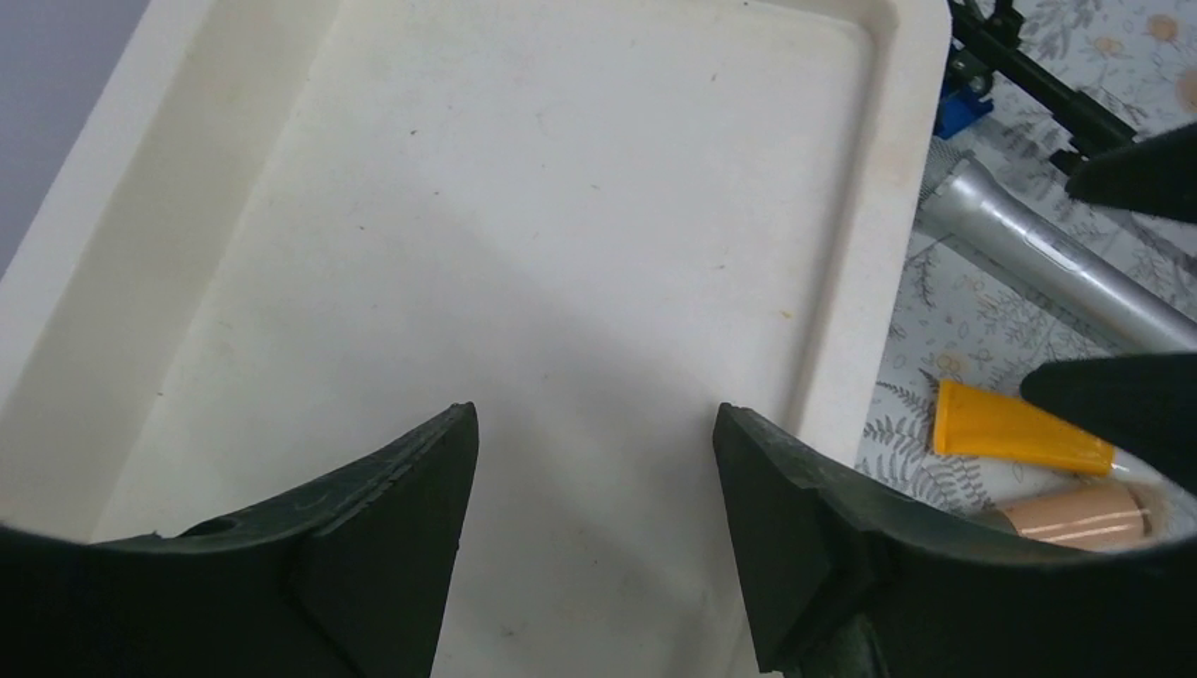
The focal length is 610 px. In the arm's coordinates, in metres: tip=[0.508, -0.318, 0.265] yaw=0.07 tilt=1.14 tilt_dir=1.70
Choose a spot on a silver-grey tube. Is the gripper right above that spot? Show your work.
Silver-grey tube: at (1045, 254)
Going straight down, the gripper lands at: (597, 427)
Gap right in the image ≈ 0.238 m
Gap up in the image ≈ 0.124 m
Image right, in the arm's axes = (cos(yaw), sin(yaw)) = (cos(0.07), sin(0.07)) = (0.998, 0.070)
Image up, in the arm's axes = (-sin(yaw), cos(yaw)) = (-0.070, 0.998)
Move = gap right * image right + gap up * image up = 0.238 * (0.998, 0.070) + 0.124 * (-0.070, 0.998) = (0.229, 0.140) m
New position = tip + move = (0.508, -0.318) + (0.229, 0.140) = (0.737, -0.178) m
Length of the move = sqrt(0.229^2 + 0.140^2) = 0.268 m
Lined up (within 0.02 m)? 0.268 >= 0.02, so no
